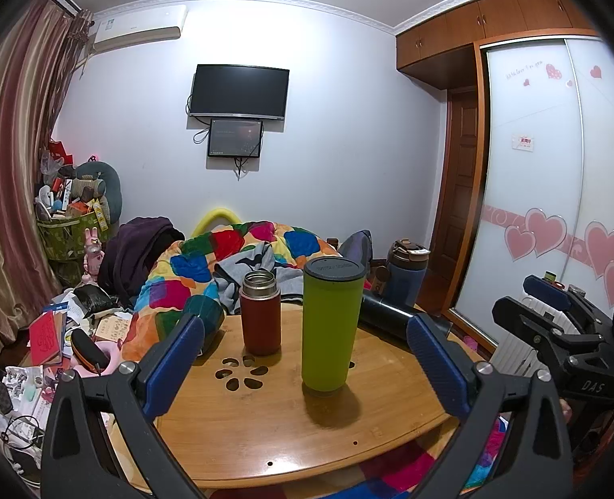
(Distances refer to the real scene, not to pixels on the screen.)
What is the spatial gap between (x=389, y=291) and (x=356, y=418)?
270 millimetres

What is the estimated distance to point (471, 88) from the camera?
170.4 centimetres

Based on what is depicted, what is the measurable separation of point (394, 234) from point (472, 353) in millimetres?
2256

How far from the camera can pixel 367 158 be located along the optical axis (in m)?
2.13

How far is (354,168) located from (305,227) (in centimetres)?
70.3

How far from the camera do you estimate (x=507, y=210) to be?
1.12m

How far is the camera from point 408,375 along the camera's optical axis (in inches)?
12.78

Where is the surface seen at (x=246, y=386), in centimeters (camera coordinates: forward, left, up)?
(29.8, 8.3, -19.0)

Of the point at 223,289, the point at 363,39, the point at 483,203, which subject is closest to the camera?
the point at 223,289

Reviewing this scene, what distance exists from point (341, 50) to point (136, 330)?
8.076 feet

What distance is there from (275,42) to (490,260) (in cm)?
232.9

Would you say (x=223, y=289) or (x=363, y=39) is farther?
(x=363, y=39)

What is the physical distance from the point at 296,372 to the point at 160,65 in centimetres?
225.9

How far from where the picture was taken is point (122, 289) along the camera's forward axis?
0.70 metres

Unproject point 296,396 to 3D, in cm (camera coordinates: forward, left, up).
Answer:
(28.9, 1.4, -19.8)

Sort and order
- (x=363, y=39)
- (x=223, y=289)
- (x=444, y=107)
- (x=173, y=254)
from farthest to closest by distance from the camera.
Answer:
(x=444, y=107) → (x=363, y=39) → (x=173, y=254) → (x=223, y=289)

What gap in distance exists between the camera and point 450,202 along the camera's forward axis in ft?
7.49

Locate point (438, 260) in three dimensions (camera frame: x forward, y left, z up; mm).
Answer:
(2484, -1473, -122)

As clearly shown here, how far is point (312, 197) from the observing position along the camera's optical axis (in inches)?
82.88

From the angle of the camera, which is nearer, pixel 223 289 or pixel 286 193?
pixel 223 289

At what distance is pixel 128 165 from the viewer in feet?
4.96

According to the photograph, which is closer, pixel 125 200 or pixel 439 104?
pixel 125 200

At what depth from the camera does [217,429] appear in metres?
0.22
